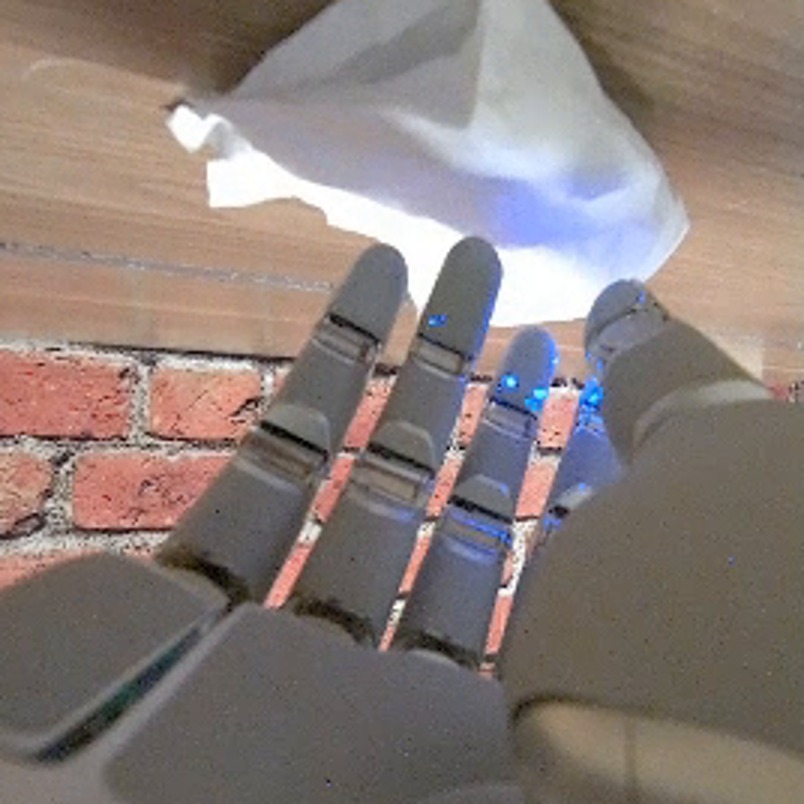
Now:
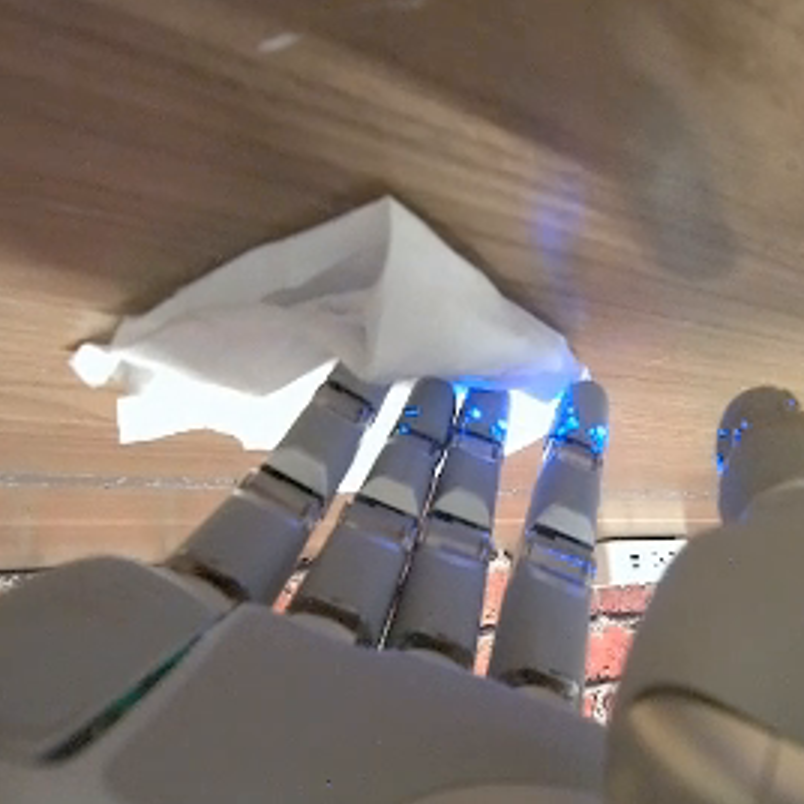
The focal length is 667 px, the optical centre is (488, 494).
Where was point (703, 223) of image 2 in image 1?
[784, 78]
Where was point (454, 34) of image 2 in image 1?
out of view
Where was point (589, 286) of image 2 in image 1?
[672, 129]
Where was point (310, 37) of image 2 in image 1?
out of view
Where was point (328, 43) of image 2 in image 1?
out of view
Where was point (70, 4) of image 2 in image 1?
out of view
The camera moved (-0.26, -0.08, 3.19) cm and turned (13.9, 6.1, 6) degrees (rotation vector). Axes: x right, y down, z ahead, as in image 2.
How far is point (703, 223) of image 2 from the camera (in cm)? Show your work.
Match in image 1: (784, 78)
Lens distortion: small, but non-square pixels can throw off triangulation
Depth ~ 12.9 cm
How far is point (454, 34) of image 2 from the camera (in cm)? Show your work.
Match in image 1: out of view, so can't triangulate
Depth ~ 8.1 cm
